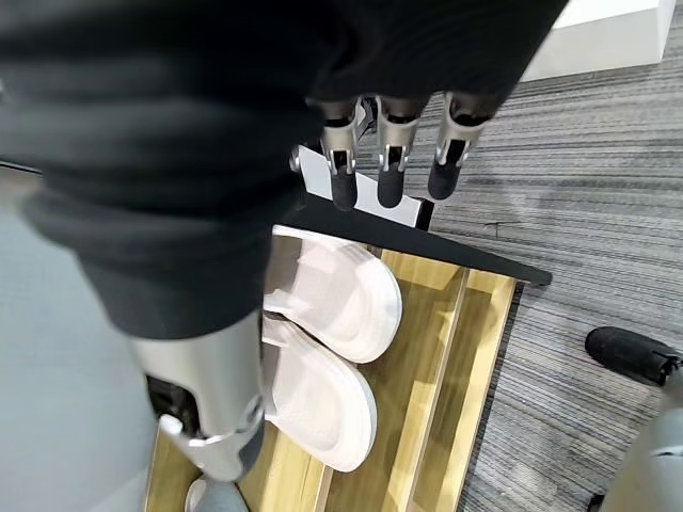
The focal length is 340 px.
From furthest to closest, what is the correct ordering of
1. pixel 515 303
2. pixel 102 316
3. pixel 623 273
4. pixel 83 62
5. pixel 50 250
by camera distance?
pixel 515 303
pixel 623 273
pixel 102 316
pixel 50 250
pixel 83 62

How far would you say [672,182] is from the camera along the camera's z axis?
0.49 metres

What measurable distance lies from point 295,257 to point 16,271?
9.77 inches

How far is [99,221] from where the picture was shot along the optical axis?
45mm

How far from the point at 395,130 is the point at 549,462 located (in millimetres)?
668

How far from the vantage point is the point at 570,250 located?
571 millimetres

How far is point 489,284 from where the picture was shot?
55.9 cm

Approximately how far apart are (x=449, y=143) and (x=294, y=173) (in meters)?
0.10

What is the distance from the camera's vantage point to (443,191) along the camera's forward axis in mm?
170

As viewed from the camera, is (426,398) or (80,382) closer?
(80,382)

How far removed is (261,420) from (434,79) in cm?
8.4

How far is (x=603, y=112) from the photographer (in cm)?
55.0

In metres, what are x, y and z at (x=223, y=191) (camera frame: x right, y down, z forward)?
(-0.015, -0.012, 0.048)

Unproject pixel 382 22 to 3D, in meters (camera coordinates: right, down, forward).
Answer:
(0.008, -0.037, 0.049)

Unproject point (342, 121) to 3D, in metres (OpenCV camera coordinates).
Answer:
(0.006, -0.057, 0.124)

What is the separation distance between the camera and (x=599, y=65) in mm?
539

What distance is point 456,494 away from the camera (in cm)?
58.1

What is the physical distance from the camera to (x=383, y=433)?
462 mm

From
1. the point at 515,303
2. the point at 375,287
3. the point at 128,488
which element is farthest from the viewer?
the point at 515,303

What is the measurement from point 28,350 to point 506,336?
27.41 inches

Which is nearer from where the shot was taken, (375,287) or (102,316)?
(375,287)

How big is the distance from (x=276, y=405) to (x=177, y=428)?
281mm
